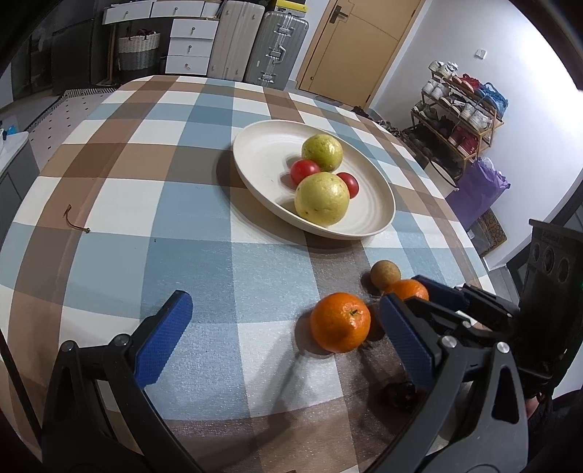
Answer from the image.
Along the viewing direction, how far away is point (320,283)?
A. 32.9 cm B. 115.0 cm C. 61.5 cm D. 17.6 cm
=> D
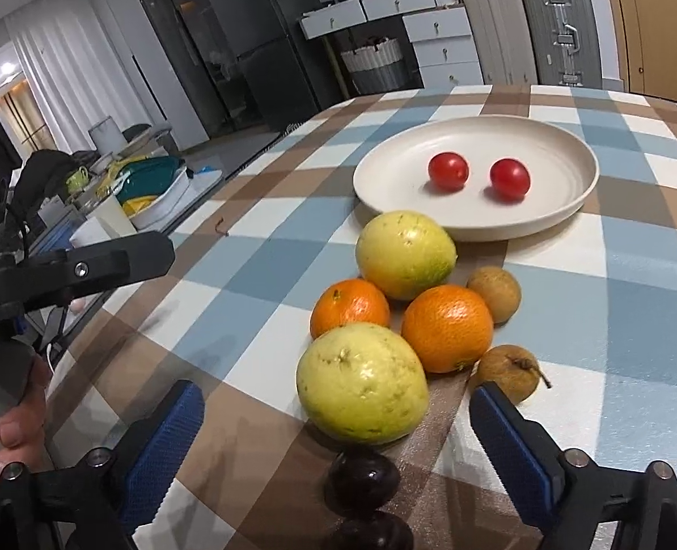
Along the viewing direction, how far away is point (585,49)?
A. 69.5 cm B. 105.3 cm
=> B
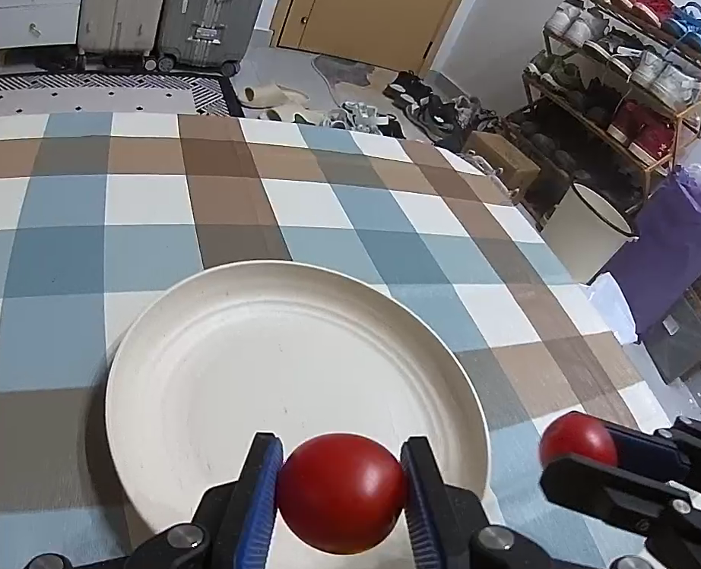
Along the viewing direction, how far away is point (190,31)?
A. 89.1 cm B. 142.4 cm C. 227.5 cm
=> B
